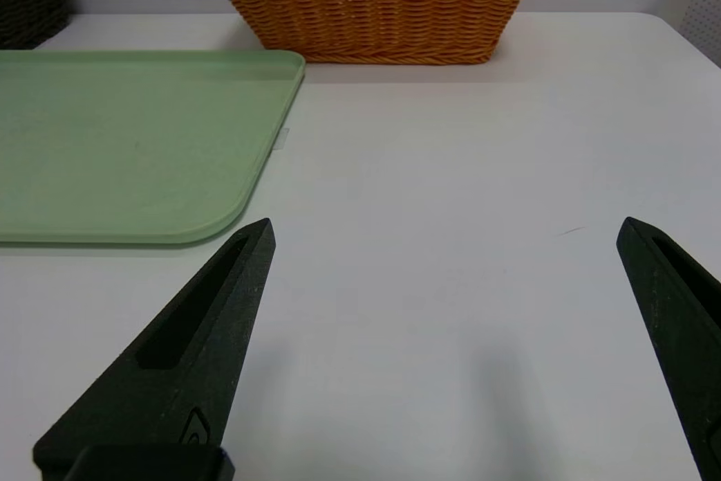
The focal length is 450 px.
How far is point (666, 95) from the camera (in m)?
0.402
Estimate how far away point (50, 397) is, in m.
0.191
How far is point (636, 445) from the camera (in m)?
0.175
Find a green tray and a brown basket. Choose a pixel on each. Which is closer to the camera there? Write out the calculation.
Green tray: at (117, 139), depth ≈ 34.4 cm
Brown basket: at (354, 32), depth ≈ 42.1 cm
Comparison: 34.4 < 42.1
Closer: green tray
